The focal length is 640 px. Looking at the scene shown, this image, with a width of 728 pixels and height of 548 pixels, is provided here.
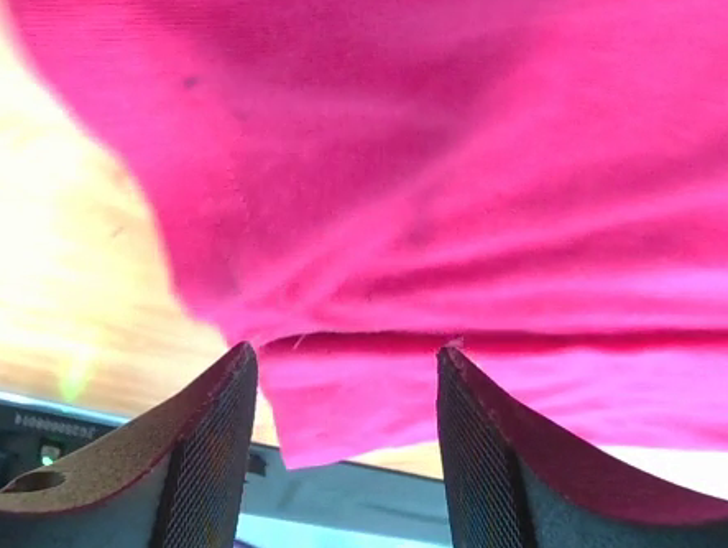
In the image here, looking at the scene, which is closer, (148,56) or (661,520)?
(661,520)

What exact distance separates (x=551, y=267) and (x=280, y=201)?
6.9 centimetres

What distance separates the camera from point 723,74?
0.114 meters

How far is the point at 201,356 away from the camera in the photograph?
228 millimetres

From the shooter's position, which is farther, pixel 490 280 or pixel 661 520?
pixel 490 280

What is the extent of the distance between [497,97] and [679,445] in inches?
7.32

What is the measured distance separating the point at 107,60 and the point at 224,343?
0.120m

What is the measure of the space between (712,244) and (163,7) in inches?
5.03

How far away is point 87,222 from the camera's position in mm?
165

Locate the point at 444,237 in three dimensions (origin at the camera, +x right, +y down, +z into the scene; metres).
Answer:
(0.020, -0.009, 0.157)

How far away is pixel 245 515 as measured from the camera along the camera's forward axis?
407 mm

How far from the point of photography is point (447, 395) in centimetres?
13.1

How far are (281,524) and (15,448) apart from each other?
0.193 meters

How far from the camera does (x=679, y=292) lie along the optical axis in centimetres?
16.3

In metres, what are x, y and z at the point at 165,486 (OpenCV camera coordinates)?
(-0.024, 0.025, 0.076)

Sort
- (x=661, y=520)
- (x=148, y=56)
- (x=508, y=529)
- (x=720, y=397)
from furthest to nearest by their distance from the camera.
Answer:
(x=720, y=397)
(x=148, y=56)
(x=508, y=529)
(x=661, y=520)

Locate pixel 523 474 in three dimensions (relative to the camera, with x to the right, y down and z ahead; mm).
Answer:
(19, 24, 78)

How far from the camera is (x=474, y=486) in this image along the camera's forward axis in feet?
0.339

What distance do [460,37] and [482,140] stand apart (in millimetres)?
25

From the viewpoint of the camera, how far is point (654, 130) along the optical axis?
126mm

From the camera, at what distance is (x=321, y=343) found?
0.208 meters

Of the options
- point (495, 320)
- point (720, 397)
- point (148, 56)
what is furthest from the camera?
point (720, 397)

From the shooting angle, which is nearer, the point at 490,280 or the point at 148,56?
the point at 148,56
